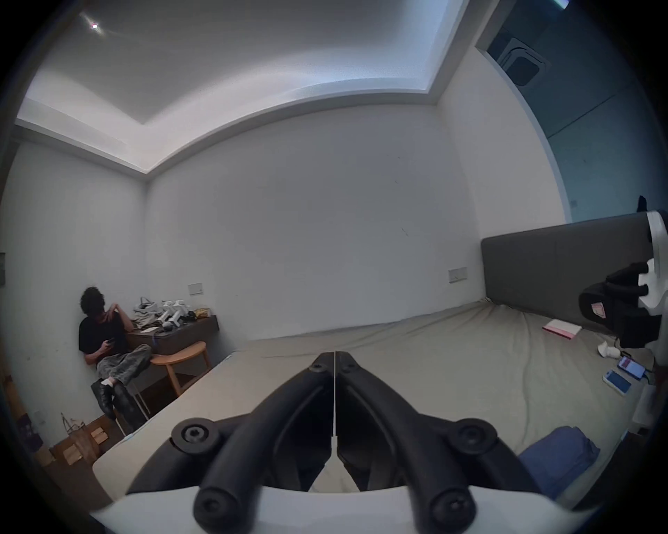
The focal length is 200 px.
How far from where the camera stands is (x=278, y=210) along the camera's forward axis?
1.42m

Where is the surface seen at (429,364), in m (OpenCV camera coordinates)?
(0.416, 0.423, 0.737)

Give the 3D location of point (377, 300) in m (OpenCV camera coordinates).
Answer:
(0.314, 0.237, 1.395)

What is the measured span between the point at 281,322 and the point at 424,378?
1.10 m

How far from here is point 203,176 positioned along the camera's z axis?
1463 mm

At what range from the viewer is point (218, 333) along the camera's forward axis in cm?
147.9

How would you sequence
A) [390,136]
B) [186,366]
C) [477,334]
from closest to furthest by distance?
[477,334], [186,366], [390,136]

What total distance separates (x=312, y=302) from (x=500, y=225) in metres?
1.50

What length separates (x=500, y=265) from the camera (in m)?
1.09

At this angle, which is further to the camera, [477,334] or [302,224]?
[302,224]

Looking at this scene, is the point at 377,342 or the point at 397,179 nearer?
the point at 377,342

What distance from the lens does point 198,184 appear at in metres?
1.47

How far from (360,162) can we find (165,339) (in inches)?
73.31

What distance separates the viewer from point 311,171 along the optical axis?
4.606ft

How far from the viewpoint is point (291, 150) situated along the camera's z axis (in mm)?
1410

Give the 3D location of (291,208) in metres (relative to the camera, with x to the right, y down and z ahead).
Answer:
(-0.319, -0.447, 1.417)

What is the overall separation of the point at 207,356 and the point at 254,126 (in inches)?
77.22

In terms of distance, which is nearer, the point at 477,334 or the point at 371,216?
the point at 477,334

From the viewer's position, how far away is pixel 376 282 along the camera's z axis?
1393 millimetres

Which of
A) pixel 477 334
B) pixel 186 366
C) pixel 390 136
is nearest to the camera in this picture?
pixel 477 334

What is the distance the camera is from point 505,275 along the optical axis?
3.400ft

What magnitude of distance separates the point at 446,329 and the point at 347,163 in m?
1.35

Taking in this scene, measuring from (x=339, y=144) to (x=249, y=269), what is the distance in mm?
1230
